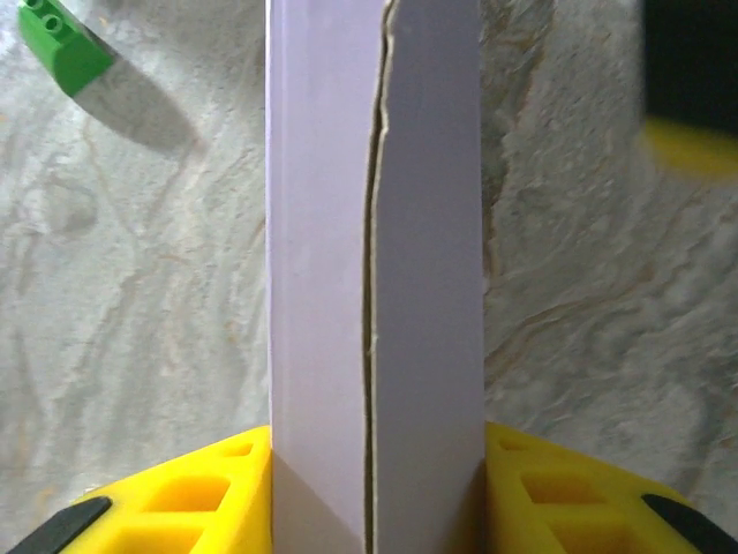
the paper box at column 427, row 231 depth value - 0.074 m
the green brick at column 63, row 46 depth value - 0.225 m
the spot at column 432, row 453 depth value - 0.072 m
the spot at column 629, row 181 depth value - 0.235 m
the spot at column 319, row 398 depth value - 0.073 m
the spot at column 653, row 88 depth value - 0.110 m
